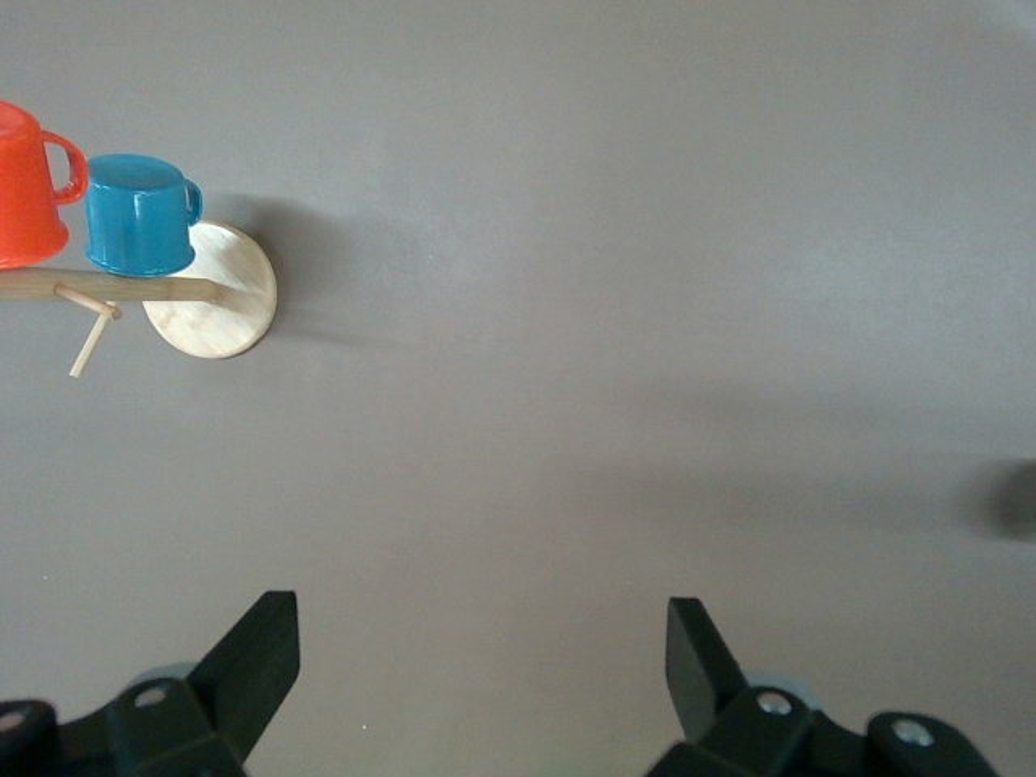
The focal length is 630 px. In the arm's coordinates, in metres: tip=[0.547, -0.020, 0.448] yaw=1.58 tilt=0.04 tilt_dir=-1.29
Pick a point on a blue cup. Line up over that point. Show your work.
Blue cup: pixel (141, 203)
Where the gripper would land: (531, 413)
Error right in the picture ≈ -0.273 m
Error up in the picture ≈ 0.176 m
Picture right, in the arm's axes = (cos(yaw), sin(yaw)) = (cos(1.58), sin(1.58)) = (-0.009, 1.000)
Picture up, in the arm's axes = (-sin(yaw), cos(yaw)) = (-1.000, -0.009)
Move = error right × picture right + error up × picture up = -0.273 × (-0.009, 1.000) + 0.176 × (-1.000, -0.009) = (-0.174, -0.275) m
Target = tip + move = (0.547, -0.020) + (-0.174, -0.275) = (0.373, -0.295) m
Length of the move = √((-0.174)² + (-0.275)²) = 0.325 m
Lined up already (within 0.02 m)? 0.325 ≥ 0.02, so no
